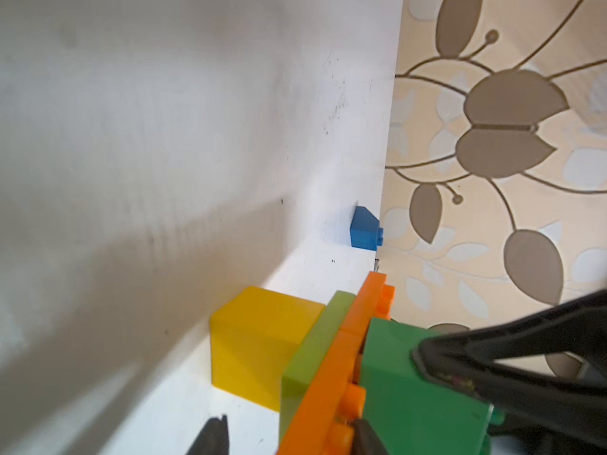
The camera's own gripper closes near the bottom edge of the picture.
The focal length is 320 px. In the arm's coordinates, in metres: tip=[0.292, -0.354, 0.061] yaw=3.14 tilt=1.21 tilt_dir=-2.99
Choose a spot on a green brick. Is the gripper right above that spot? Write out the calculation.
Green brick: pixel (421, 409)
Spot straight below the gripper: (172, 395)
Offset right in the picture ≈ 0.021 m
Offset up in the picture ≈ 0.002 m
Picture right, in the arm's axes = (cos(yaw), sin(yaw)) = (cos(3.14), sin(3.14)) = (-1.000, 0.002)
Picture up, in the arm's axes = (-sin(yaw), cos(yaw)) = (-0.002, -1.000)
Move = offset right × picture right + offset up × picture up = 0.021 × (-1.000, 0.002) + 0.002 × (-0.002, -1.000) = (-0.021, -0.002) m
Target = tip + move = (0.292, -0.354) + (-0.021, -0.002) = (0.271, -0.356) m
Distance to move = √((-0.021)² + (-0.002)²) = 0.021 m
Lined up (within 0.02 m)? 0.021 ≥ 0.02, so no
